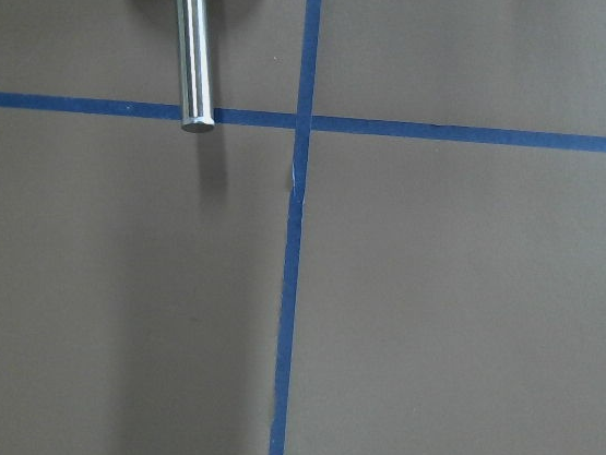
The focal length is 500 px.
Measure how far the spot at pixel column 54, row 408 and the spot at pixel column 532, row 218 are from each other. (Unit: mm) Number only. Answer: 345
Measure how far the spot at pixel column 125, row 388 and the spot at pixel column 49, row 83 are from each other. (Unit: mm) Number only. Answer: 212
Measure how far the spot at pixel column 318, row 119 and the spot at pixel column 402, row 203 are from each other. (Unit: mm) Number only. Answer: 79
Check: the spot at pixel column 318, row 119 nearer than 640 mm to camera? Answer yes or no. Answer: Yes
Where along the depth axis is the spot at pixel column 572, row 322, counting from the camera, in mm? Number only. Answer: 330
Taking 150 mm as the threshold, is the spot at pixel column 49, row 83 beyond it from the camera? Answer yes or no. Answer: Yes
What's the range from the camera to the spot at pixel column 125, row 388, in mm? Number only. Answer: 344
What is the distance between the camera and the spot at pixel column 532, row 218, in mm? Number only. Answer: 331
